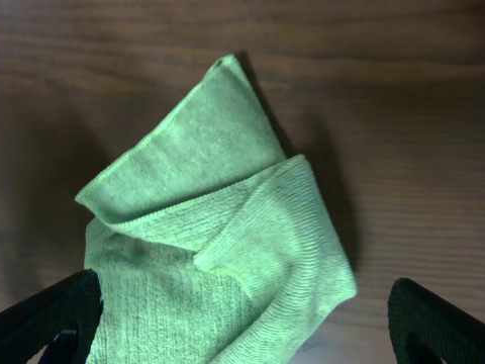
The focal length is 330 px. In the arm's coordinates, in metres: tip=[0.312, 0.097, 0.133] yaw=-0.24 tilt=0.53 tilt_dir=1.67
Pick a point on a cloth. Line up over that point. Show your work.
Cloth: pixel (216, 257)
Spot straight below the gripper: (277, 250)
Error right in the picture ≈ -0.039 m
Error up in the picture ≈ -0.008 m
Picture right, in the arm's axes = (cos(yaw), sin(yaw)) = (cos(-0.24), sin(-0.24)) = (0.971, -0.238)
Picture up, in the arm's axes = (-sin(yaw), cos(yaw)) = (0.238, 0.971)
Move = error right × picture right + error up × picture up = -0.039 × (0.971, -0.238) + (-0.008) × (0.238, 0.971) = (-0.040, 0.002) m
New position = tip + move = (0.312, 0.097) + (-0.040, 0.002) = (0.272, 0.099) m
Distance to move = √((-0.040)² + 0.002²) = 0.040 m
Lined up to begin with (within 0.02 m)? 0.040 ≥ 0.02, so no
